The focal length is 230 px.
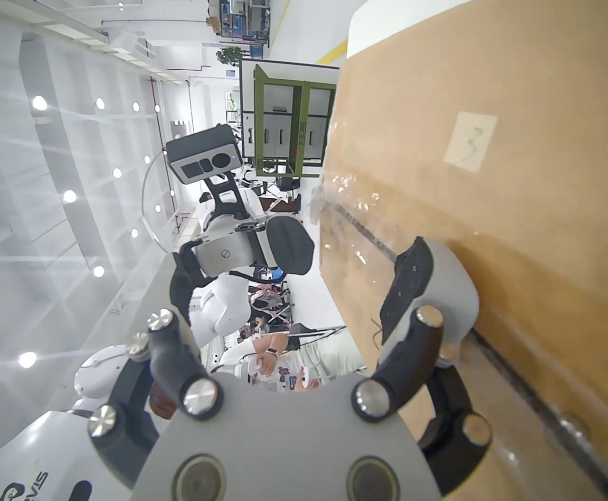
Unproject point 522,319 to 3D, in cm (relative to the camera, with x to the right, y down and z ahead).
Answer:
(7.5, 2.5, 6.8)

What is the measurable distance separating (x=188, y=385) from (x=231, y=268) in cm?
18.0

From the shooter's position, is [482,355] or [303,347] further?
[303,347]

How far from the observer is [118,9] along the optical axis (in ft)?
13.821

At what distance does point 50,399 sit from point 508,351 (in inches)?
208.73

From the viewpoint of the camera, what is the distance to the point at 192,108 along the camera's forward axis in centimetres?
567.9

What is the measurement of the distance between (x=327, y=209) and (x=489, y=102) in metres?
0.176

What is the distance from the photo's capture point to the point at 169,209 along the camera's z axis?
624.1cm

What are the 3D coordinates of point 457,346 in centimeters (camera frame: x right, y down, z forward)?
(5.4, 3.4, 7.1)

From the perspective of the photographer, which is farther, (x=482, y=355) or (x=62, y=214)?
(x=62, y=214)

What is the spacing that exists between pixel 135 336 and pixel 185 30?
6.842 meters

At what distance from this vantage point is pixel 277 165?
1983mm

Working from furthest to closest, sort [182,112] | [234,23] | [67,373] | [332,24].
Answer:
[182,112] > [234,23] > [67,373] > [332,24]

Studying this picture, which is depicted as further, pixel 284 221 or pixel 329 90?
pixel 329 90

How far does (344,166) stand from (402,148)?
0.260 ft

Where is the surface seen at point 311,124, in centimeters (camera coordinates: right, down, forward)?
(13.8, -94.6, 178.5)

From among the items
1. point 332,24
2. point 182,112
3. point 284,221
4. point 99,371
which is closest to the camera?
point 284,221

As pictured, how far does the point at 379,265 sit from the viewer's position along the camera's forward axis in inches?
6.17

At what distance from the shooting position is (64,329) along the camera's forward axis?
11.408 ft

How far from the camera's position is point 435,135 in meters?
0.096

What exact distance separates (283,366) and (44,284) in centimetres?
432.7

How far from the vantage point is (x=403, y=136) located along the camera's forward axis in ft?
0.387

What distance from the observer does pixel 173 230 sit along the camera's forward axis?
20.304ft
